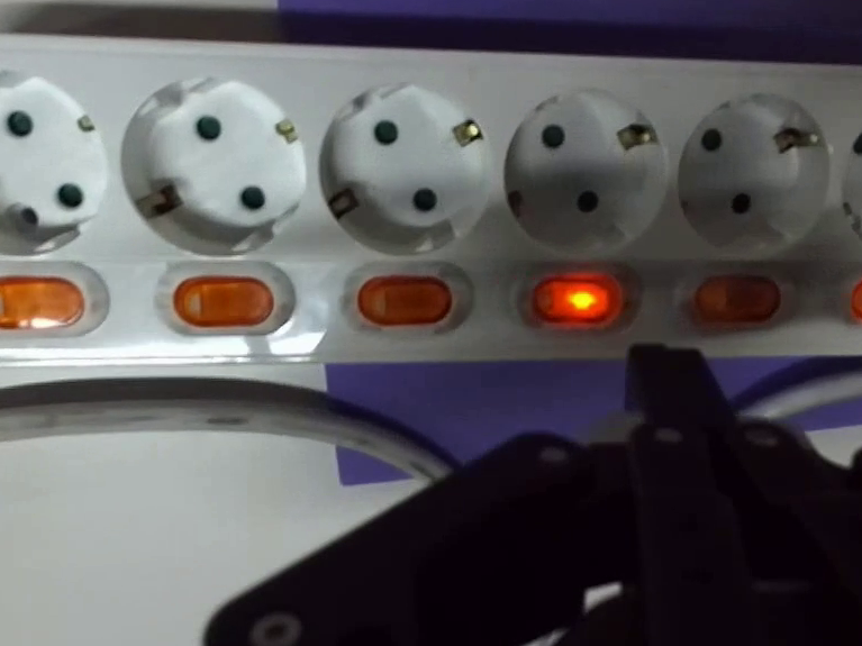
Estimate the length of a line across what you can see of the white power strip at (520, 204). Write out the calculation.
True size: about 7.2 cm
Endpoints: (520, 55), (520, 357)
Size in the image = 357 - 55 = 302 px
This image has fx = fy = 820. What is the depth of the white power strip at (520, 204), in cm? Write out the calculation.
Distance from the camera = focal length * true size / size in the image = 820 * 7.2 / 302 = 19.5 cm
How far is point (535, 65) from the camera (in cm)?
18.8
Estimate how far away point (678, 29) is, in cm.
23.0
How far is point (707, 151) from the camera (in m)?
0.215
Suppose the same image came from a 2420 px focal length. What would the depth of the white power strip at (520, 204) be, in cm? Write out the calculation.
Distance from the camera = focal length * true size / size in the image = 2420 * 7.2 / 302 = 57.7 cm
